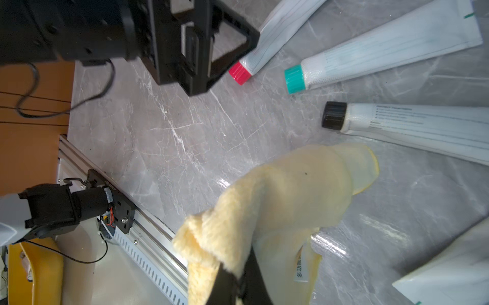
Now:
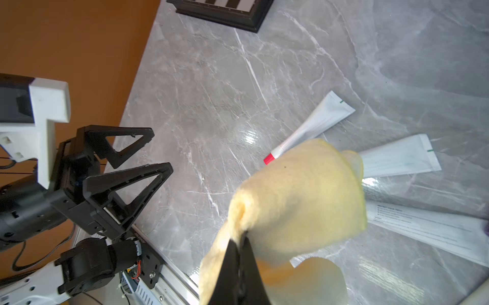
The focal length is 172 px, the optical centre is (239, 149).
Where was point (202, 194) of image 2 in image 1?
[166, 130]
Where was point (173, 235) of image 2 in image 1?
[141, 179]
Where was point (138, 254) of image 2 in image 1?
[109, 201]
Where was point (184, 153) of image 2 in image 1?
[143, 84]
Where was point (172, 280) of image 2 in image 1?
[145, 224]
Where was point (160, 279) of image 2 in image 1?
[134, 224]
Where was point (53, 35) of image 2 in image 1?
out of view
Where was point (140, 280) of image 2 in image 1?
[116, 226]
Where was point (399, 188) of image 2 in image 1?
[410, 83]
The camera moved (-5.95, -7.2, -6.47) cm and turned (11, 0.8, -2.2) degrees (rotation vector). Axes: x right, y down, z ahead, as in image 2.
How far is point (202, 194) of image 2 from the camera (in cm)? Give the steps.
Same point in image 1: (166, 130)
Lens distortion: small
With the camera's turn undone = (166, 130) rotated by (-11, -0.8, 2.2) degrees = (164, 160)
Parallax in x = 164 - 202 = -38 px
Pixels from centre = 164 - 239 = -75 px
Depth = (focal length * move right - pixels from centre * move ahead) / parallax = (172 * (-5.95) - (-75) * (-6.47)) / (-38) = (-1023.4 - 485.25) / (-38) = -1508.65 / (-38) = 39.7 cm
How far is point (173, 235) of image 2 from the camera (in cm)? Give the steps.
Same point in image 1: (141, 179)
Lens distortion: small, but non-square pixels can throw off triangulation
Depth by eye ~ 41.0 cm
